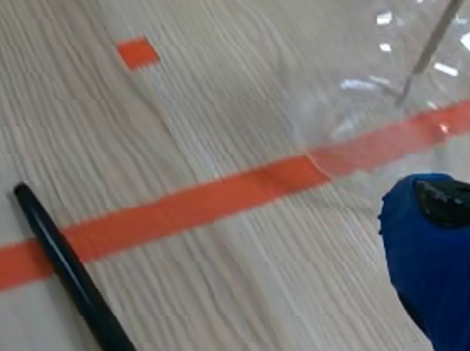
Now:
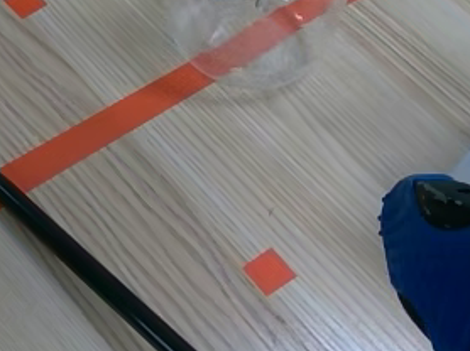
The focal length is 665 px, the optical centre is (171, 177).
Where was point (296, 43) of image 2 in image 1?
[435, 157]
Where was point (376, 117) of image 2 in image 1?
out of view
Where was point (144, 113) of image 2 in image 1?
[241, 201]
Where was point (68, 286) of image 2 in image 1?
out of view
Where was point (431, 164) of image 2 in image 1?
out of view
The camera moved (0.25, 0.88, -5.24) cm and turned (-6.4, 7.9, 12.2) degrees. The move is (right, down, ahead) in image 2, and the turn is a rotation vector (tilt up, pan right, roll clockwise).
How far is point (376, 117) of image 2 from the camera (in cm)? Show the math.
In image 1: out of view, so can't triangulate
Depth by eye ≈ 38.3 cm
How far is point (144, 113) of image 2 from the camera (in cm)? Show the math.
In image 1: (241, 201)
Lens distortion: small
Corrected for the turn = (241, 201) rotated by (6.4, -7.9, -12.2) degrees = (145, 122)
Parallax in y = 122 − 113 = 9 px, too small to triangulate
Depth by eye ≈ 36.4 cm
